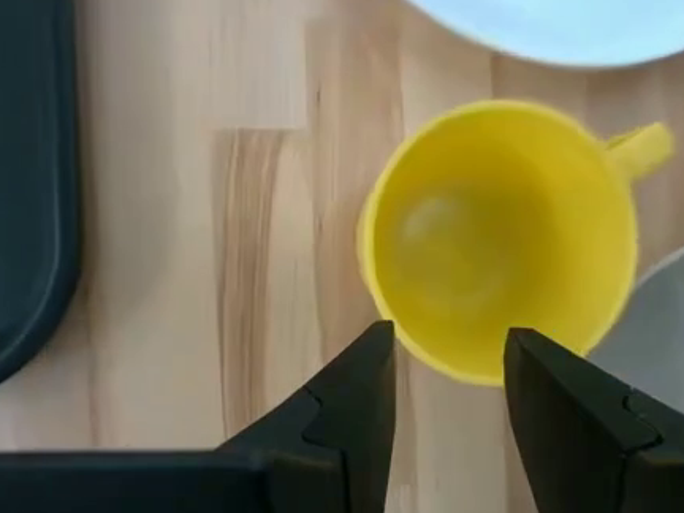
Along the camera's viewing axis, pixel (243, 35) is 9.7 inches out.
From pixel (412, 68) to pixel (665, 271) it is 6.0 inches.
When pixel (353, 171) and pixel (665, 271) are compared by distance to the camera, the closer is pixel (665, 271).
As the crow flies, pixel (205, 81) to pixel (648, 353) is 10.0 inches.
